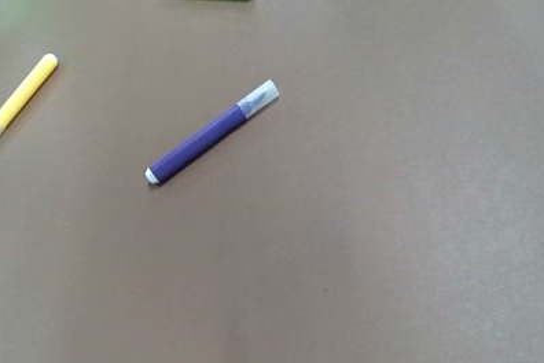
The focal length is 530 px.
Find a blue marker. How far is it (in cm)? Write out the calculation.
Location: (265, 94)
Edges: (148, 180), (275, 86)
Apparent size = sqrt((275 - 148)**2 + (180 - 86)**2) = 158 px
Real size ~ 13.2 cm
Distance = focal length * real size / apparent size = 530 * 13.2 / 158 = 44.3 cm
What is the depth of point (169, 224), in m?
0.423
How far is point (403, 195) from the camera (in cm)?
36.4
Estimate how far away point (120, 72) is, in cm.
53.7
